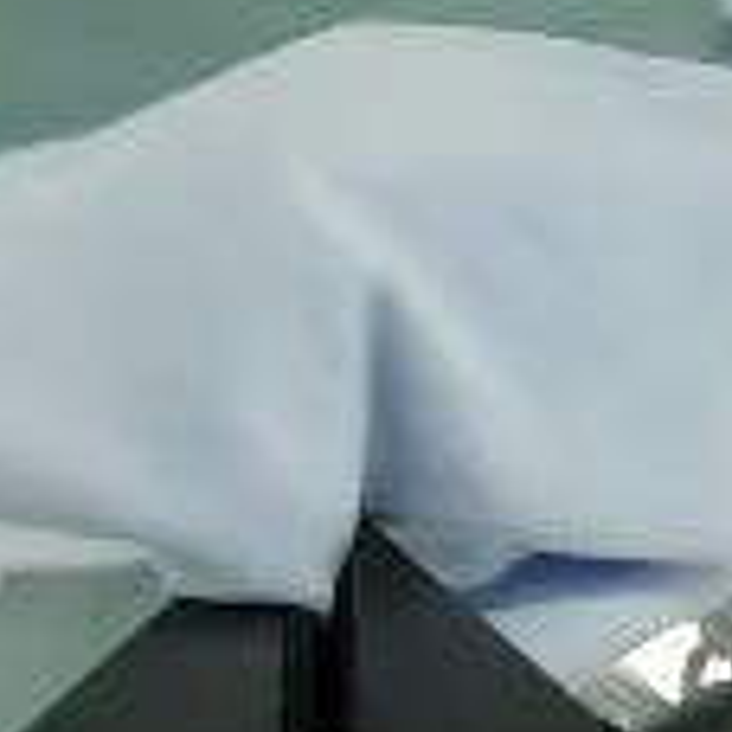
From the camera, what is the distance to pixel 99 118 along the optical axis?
40.5 centimetres

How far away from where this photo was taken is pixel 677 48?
469 mm

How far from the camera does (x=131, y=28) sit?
1.331ft

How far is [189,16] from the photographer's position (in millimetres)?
412

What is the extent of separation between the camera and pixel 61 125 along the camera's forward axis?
1.316ft
